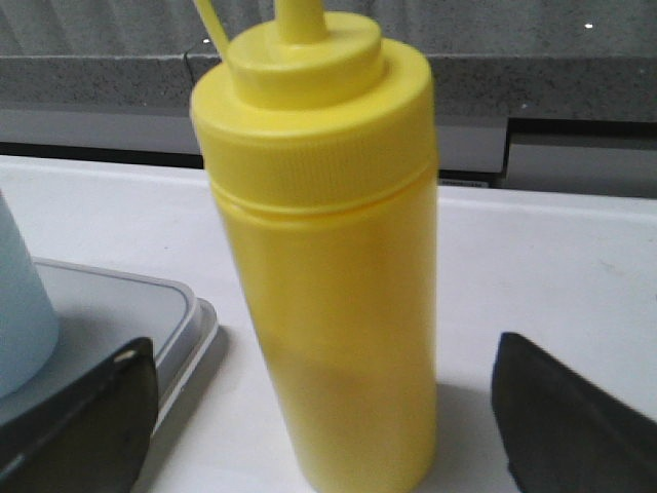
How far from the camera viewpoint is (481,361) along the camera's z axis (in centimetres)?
24.9

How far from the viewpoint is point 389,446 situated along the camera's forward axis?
0.179m

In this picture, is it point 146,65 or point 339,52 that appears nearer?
point 339,52

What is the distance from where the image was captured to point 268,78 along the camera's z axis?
0.359 feet

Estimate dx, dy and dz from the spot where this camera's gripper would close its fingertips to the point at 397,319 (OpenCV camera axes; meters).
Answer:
(0.018, -0.008, 0.027)

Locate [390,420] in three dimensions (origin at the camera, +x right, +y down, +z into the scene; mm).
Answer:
(22, 62, 170)

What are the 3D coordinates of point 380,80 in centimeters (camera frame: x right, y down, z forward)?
(1.3, -3.6, 11.8)

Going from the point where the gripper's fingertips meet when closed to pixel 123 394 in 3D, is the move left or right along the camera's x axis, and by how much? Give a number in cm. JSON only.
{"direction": "left", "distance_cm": 4.1}

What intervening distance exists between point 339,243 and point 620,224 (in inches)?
10.47

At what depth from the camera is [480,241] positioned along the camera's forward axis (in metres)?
0.318

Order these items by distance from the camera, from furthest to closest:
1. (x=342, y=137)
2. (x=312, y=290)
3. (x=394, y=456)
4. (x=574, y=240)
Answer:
(x=574, y=240), (x=394, y=456), (x=312, y=290), (x=342, y=137)

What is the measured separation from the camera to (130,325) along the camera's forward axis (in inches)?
9.56

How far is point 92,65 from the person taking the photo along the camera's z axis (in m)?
0.390

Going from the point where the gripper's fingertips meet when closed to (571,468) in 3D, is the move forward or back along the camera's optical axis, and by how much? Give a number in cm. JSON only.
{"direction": "back", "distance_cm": 3.2}

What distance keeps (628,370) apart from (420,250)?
16.4 centimetres

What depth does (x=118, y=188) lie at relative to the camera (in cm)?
42.1

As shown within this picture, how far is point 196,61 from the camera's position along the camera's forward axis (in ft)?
1.194

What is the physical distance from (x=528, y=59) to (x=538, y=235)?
106 millimetres

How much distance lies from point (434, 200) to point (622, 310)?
0.180 m

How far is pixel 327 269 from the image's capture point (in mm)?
124

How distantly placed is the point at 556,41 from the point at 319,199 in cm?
26.6

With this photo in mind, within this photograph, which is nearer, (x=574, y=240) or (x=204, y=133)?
(x=204, y=133)

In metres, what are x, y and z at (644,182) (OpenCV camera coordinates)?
(0.211, -0.035, 0.337)

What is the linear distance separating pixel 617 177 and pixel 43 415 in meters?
0.360

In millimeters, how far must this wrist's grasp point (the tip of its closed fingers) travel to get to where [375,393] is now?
48

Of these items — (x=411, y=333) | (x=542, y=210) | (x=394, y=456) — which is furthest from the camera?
(x=542, y=210)

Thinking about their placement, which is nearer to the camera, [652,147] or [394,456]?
[394,456]
